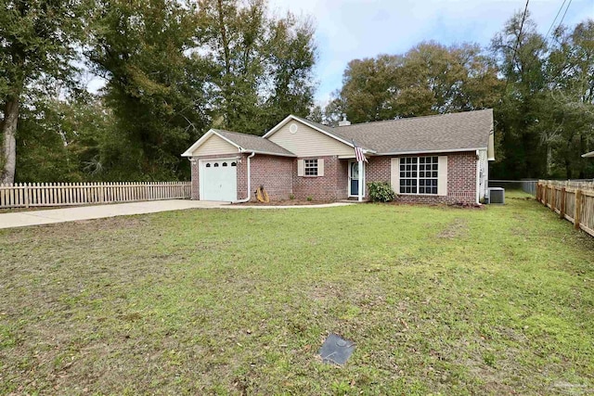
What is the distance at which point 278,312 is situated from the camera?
3.18 m

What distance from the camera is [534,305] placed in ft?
10.9

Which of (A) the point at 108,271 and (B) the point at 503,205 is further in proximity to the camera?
(B) the point at 503,205

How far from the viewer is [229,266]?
467 centimetres

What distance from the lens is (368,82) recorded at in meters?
34.3

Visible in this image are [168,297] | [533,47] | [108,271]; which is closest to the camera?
[168,297]

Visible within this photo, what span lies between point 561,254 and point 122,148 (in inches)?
1030

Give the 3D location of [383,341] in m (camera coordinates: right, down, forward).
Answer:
(0.72, 1.20, 2.67)

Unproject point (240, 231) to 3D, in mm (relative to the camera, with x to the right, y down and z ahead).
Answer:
(-1326, 789, 7555)

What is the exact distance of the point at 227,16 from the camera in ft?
83.3

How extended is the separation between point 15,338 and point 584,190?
10.1m

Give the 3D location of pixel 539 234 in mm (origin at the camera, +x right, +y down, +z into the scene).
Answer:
(5398, 805, 7113)

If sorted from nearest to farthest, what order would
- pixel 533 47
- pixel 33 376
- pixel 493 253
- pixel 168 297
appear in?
1. pixel 33 376
2. pixel 168 297
3. pixel 493 253
4. pixel 533 47

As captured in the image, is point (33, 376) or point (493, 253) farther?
point (493, 253)

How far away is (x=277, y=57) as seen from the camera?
93.1ft

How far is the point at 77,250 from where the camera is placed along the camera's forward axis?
571cm

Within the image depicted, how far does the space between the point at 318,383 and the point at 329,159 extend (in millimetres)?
14349

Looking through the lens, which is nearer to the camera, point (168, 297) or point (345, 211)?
point (168, 297)

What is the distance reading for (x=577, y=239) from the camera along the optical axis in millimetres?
6488

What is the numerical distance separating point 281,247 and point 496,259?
139 inches

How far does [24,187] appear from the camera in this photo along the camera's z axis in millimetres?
12594

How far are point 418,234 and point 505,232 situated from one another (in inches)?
83.7

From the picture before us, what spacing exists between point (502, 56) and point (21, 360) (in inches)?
1578
